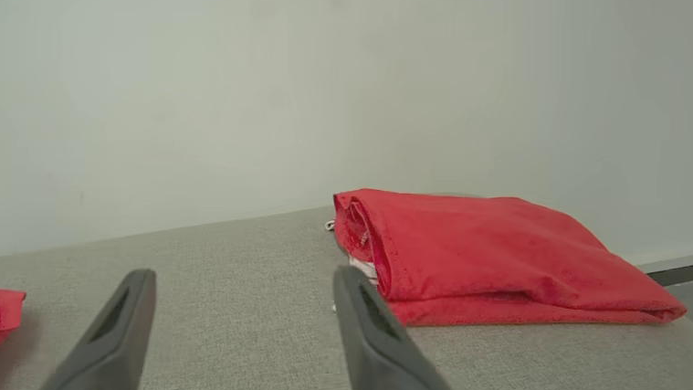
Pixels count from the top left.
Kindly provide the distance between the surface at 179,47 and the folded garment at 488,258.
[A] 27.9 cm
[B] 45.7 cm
B
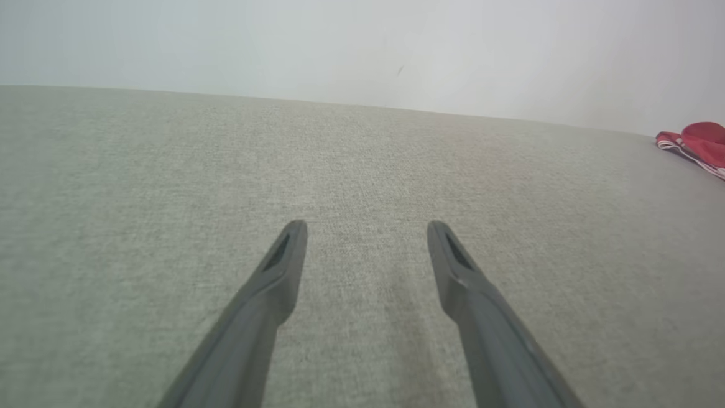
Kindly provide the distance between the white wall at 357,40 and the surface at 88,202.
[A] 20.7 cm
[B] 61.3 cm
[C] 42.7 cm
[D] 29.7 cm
C
